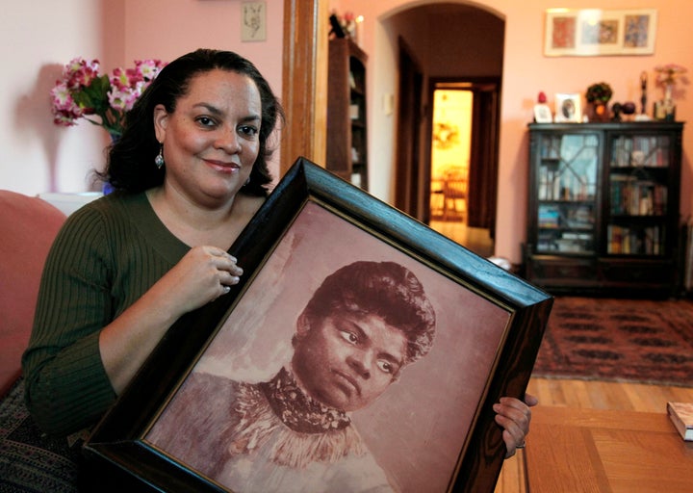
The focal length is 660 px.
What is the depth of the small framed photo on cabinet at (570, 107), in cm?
582.8
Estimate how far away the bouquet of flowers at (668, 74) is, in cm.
571.1
